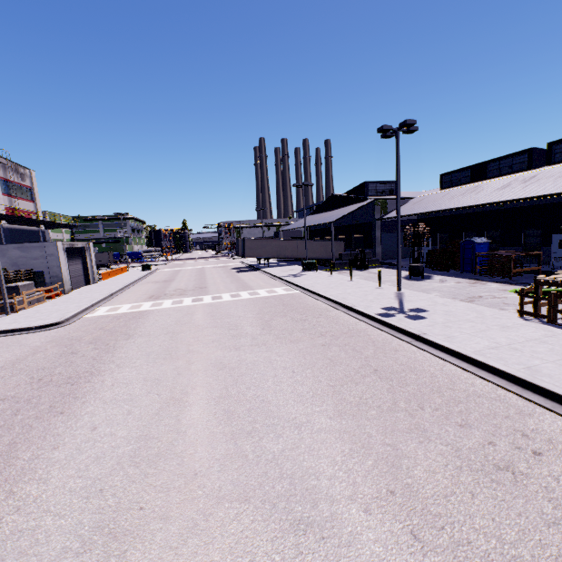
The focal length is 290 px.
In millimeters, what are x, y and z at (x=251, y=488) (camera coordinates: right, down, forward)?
(-481, 3446, 4845)

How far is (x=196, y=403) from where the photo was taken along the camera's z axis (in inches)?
297

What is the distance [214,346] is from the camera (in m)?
11.6

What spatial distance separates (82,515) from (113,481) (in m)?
0.64

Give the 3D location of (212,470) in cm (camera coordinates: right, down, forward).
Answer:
(-123, 343, 528)

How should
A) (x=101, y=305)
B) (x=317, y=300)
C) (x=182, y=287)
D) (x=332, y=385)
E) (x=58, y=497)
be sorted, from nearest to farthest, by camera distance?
(x=58, y=497), (x=332, y=385), (x=317, y=300), (x=101, y=305), (x=182, y=287)

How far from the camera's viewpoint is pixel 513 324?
1105 cm

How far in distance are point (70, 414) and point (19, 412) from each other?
5.03 ft

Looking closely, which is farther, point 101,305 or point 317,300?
point 101,305

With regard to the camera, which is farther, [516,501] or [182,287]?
[182,287]

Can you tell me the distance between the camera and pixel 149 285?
31622 millimetres

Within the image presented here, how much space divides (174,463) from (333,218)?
3355 cm

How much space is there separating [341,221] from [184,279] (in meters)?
24.7

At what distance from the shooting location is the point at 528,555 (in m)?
3.61

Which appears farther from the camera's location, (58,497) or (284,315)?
(284,315)

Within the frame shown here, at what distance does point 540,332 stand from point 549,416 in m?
5.25

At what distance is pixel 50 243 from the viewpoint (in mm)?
25992

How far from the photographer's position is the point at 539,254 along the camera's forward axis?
70.1 ft

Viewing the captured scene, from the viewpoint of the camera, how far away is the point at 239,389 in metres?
8.08

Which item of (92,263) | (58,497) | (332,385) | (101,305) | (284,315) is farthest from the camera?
(92,263)

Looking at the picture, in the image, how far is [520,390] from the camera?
23.0ft

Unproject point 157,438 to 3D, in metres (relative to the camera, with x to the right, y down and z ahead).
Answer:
(-2.65, 3.38, 6.26)

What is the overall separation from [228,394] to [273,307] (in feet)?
32.5
